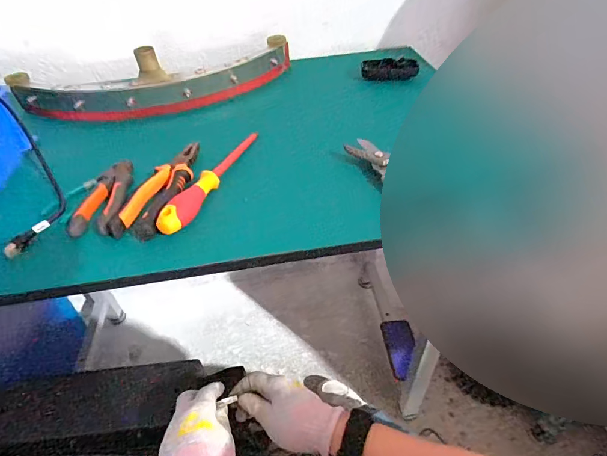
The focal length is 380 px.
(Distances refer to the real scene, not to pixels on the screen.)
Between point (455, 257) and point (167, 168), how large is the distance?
2.591 feet

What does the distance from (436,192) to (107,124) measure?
2.720ft

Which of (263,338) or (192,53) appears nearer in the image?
(192,53)

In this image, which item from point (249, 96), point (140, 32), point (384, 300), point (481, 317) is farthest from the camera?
point (384, 300)

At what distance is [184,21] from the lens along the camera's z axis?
87.4cm

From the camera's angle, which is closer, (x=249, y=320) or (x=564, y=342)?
(x=564, y=342)

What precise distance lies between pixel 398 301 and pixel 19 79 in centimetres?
108.4

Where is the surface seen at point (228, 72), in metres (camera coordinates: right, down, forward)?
(-0.141, -0.293, 0.710)

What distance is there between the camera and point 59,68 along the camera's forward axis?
33.12 inches

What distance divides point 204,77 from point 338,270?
85.9cm

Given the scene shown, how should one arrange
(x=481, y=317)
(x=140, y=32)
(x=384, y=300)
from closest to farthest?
(x=140, y=32) → (x=481, y=317) → (x=384, y=300)

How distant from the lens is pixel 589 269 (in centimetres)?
73.9

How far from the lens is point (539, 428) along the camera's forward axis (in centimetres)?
91.4

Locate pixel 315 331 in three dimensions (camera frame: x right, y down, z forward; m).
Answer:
(0.041, 0.346, 1.257)

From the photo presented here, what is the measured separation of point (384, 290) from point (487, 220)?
39.0cm

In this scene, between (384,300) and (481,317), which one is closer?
(481,317)

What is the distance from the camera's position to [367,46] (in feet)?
2.890

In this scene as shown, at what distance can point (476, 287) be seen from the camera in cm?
100.0

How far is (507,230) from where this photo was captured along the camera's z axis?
89.0cm

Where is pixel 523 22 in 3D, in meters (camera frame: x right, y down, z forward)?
(0.428, -0.399, 0.731)

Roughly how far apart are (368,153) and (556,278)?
1.848 feet

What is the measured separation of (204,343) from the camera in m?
1.204

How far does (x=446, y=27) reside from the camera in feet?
2.961
